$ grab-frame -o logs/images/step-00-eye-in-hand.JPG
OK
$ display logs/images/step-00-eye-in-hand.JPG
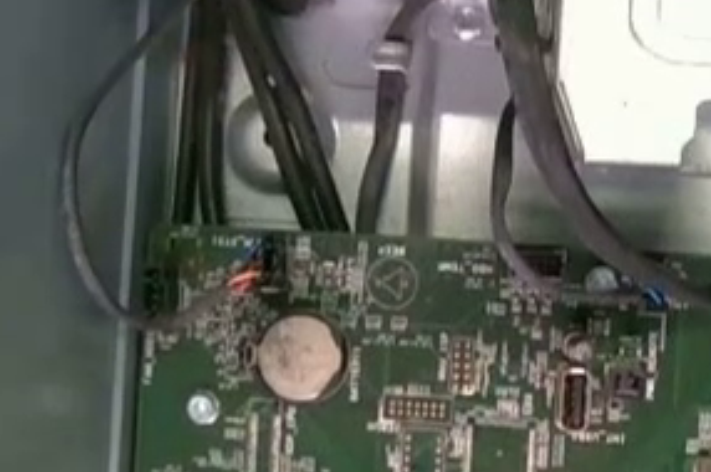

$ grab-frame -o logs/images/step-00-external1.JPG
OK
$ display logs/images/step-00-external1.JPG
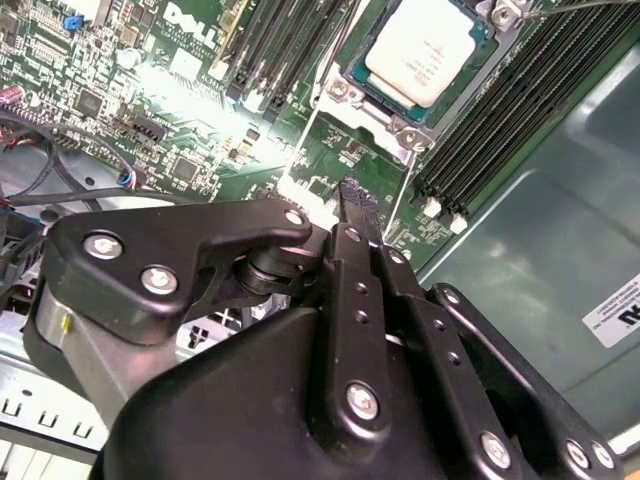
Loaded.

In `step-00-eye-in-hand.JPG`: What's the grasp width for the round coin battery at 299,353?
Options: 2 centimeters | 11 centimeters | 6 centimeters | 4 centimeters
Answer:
2 centimeters
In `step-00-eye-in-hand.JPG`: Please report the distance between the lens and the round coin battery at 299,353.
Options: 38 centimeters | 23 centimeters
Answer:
23 centimeters
